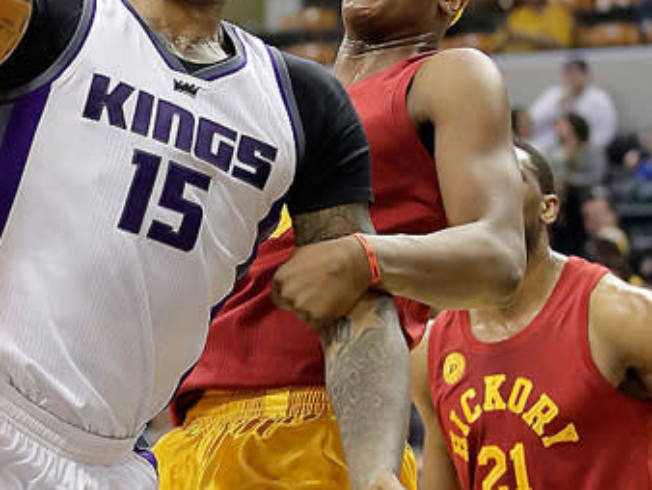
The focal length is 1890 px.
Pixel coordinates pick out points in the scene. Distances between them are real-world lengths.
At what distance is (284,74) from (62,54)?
508 millimetres

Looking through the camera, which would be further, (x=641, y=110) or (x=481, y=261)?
(x=641, y=110)

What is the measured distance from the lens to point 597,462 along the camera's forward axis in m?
4.97

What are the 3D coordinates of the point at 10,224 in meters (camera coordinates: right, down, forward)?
(-0.59, -0.04, 3.51)

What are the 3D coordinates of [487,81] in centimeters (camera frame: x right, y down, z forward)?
(36, -37, 424)

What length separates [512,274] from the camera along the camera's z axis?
393cm

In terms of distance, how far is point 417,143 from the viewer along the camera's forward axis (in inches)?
171

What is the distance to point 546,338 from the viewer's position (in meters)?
5.07

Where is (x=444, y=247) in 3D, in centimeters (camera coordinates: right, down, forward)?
(24, 1, 383)

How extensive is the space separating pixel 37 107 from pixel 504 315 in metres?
2.05

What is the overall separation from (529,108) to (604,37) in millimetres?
1475

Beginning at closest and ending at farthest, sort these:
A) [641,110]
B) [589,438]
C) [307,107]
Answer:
1. [307,107]
2. [589,438]
3. [641,110]

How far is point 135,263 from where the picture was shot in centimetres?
356

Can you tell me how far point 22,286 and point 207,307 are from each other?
417 mm

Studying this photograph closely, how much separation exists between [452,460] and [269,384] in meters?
1.11

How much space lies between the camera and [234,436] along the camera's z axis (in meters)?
4.36

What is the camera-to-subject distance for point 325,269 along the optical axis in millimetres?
3710

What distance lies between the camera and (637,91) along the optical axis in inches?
601

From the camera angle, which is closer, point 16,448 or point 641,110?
point 16,448

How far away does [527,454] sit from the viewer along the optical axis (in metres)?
5.02

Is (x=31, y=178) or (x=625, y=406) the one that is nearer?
(x=31, y=178)

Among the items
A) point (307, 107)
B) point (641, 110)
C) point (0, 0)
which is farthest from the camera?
point (641, 110)

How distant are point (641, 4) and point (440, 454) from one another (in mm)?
11440
